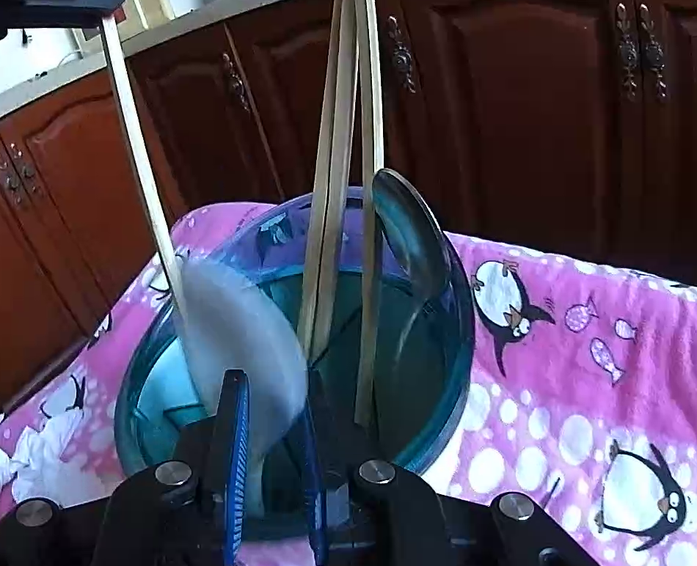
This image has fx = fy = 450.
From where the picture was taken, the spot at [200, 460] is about 8 cm away.
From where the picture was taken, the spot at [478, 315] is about 25 cm away.
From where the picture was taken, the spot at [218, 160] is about 111 cm away.
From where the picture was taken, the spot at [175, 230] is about 44 cm away.
